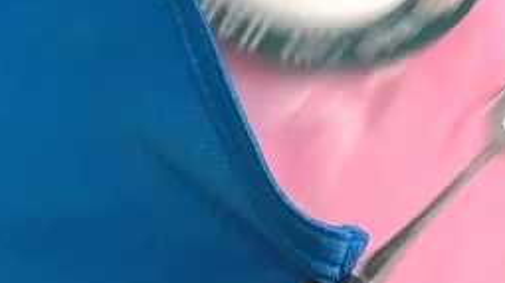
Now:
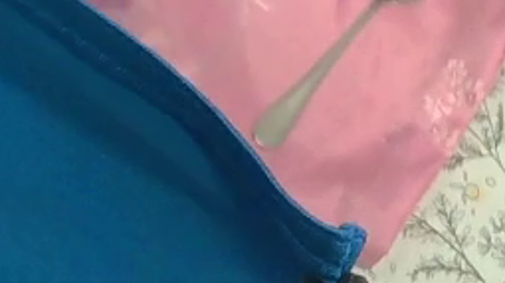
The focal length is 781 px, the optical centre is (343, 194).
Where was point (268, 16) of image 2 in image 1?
[365, 166]
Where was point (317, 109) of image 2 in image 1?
[407, 272]
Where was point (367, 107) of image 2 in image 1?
[461, 274]
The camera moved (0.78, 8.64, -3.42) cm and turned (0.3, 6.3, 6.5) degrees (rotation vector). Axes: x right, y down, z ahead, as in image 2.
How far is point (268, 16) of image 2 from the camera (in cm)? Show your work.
In image 1: (365, 166)
Lens distortion: small
Corrected for the turn = (365, 166) rotated by (-0.3, -6.3, -6.5) degrees = (276, 173)
Parallax in y = 173 - 16 = 157 px
Pixels from centre = 173 - 194 = -21 px
Depth = (focal length * move down - pixels from centre * move ahead) / parallax = (781 * 8.64 - (-21) * (-3.42)) / 157 = (6747.84 - 71.82) / 157 = 6676.02 / 157 = 42.5 cm
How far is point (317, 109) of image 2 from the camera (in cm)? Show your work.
In image 1: (407, 272)
Lens distortion: small
Corrected for the turn = (407, 272) rotated by (-0.3, -6.3, -6.5) degrees = (330, 273)
Parallax in y = 273 - 109 = 164 px
Pixels from centre = 273 - 194 = 79 px
Depth = (focal length * move down - pixels from centre * move ahead) / parallax = (781 * 8.64 - 79 * (-3.42)) / 164 = (6747.84 - (-270.18)) / 164 = 7018.02 / 164 = 42.8 cm
